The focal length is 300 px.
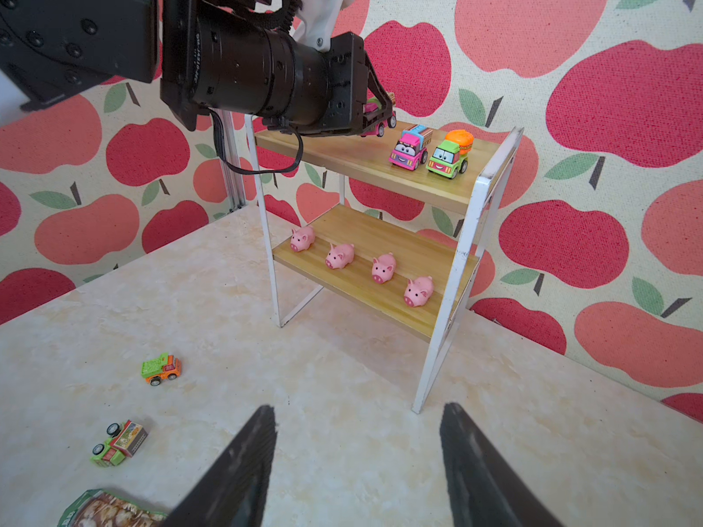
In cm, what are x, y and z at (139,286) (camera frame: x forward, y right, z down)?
(63.8, -44.9, 4.4)

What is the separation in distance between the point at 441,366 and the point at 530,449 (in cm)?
15.8

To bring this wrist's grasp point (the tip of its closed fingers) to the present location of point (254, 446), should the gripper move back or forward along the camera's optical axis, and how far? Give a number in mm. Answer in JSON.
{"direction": "back", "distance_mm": 18}

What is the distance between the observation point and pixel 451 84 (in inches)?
18.83

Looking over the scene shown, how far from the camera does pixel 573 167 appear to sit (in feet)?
1.44

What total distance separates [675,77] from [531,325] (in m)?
0.41

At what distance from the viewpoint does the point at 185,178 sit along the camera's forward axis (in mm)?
796

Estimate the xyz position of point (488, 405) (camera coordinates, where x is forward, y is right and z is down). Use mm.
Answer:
(478, 220, 212)

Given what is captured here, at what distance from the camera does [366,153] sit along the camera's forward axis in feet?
1.12

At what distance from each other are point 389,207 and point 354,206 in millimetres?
95

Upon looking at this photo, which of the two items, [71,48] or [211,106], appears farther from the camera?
[211,106]

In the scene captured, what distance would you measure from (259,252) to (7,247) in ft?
1.48

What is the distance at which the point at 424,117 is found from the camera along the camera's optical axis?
52.5 cm

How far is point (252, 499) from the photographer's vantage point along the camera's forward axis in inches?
3.18

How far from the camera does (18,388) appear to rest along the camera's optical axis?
0.47m

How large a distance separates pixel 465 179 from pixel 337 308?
38.9 cm

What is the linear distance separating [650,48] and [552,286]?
34.4 cm

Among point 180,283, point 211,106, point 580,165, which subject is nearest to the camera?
point 211,106

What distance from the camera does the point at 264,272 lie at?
689 mm

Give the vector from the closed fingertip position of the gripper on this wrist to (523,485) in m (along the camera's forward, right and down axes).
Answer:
(-0.032, 0.036, -0.002)

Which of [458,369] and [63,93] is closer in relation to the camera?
[63,93]

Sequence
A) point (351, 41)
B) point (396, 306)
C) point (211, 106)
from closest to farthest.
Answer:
point (211, 106), point (351, 41), point (396, 306)

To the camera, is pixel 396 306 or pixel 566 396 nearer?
pixel 396 306

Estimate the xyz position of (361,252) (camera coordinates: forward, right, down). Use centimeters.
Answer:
(48.9, 1.7, -1.8)

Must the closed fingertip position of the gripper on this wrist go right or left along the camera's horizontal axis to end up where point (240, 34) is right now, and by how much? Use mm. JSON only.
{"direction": "left", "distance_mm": 71}

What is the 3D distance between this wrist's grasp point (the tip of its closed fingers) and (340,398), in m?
0.41

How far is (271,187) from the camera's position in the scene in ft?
2.79
